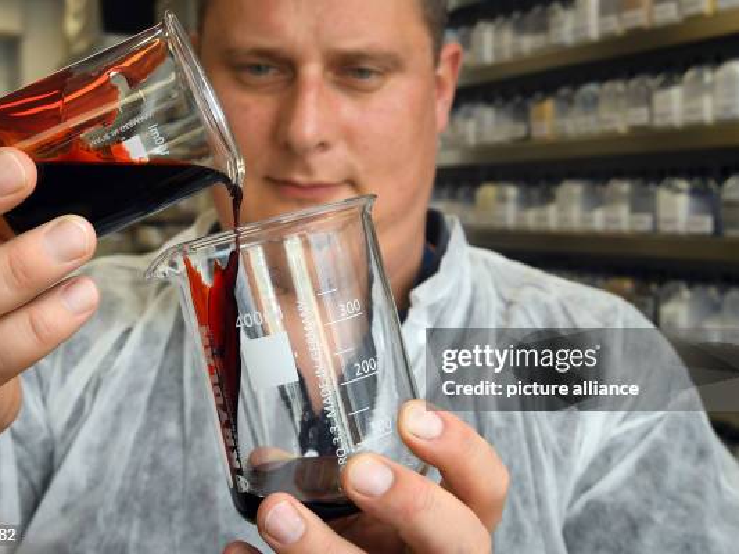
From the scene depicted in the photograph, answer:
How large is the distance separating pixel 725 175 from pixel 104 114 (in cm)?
230

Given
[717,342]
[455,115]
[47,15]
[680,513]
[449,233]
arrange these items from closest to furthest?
1. [717,342]
2. [680,513]
3. [449,233]
4. [455,115]
5. [47,15]

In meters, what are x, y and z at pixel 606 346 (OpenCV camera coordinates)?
(0.31, 0.09, 1.20)

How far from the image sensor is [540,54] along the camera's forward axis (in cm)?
323

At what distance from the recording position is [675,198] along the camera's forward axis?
2.67 metres

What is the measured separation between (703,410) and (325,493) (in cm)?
66

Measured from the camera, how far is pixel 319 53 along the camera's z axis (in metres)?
1.38

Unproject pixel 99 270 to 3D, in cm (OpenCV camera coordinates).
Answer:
(-49, -1, 165)

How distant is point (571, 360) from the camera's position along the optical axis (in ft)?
3.71

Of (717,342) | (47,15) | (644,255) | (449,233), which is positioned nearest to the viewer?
(717,342)

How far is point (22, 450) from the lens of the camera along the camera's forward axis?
1.40m

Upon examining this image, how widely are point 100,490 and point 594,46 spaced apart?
2222 millimetres

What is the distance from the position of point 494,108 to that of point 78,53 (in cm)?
371

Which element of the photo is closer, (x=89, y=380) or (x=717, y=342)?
(x=717, y=342)

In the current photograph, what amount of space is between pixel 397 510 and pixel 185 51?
444 mm

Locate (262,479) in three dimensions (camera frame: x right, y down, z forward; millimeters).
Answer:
(-94, 179, 804)

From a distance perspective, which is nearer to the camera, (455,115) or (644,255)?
(644,255)

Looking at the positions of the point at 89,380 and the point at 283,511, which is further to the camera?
the point at 89,380

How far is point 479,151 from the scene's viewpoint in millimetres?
3555

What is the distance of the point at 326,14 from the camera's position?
137 cm

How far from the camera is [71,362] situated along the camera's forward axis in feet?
4.85

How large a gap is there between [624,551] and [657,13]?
1.84m

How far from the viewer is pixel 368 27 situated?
1397mm
